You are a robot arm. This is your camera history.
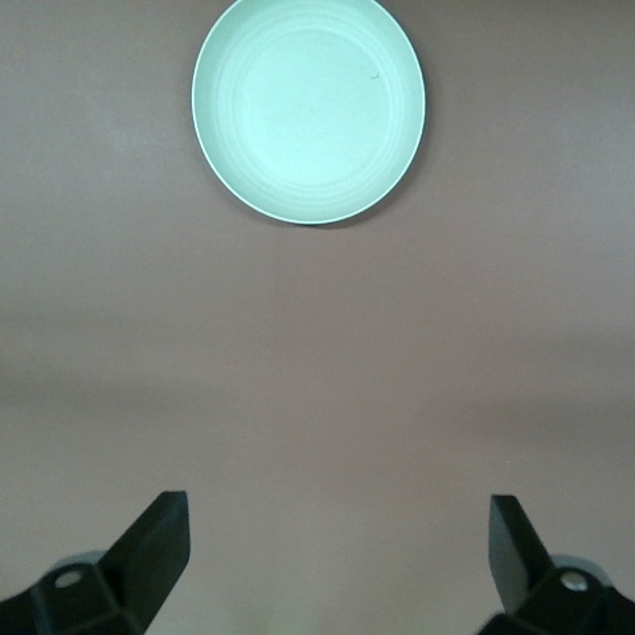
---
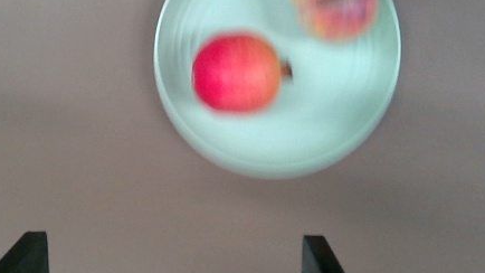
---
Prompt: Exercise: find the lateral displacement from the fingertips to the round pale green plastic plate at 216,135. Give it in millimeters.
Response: 22mm right

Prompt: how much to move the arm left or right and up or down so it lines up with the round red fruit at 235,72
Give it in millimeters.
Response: 36mm right and 48mm up

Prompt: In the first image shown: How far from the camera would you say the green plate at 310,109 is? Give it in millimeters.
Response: 516mm

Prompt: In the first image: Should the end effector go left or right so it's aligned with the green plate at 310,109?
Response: left

